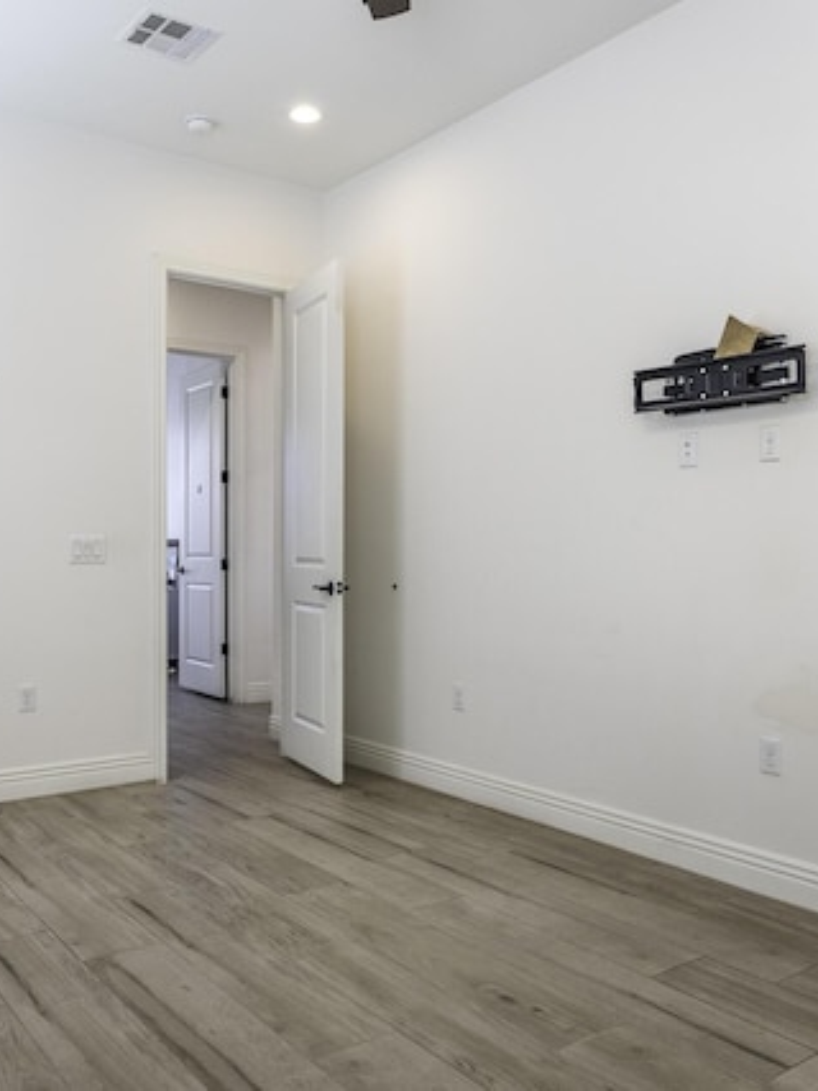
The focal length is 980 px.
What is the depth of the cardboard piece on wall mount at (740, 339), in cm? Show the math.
Edges: (734, 315), (719, 358)
Real size ≈ 14.3 cm
Size in the image = √((734 − 719)² + (358 − 315)²) = 46 px
Distance from the camera = focal length × real size / size in the image = 980 × 14.3 / 46 = 304.7 cm
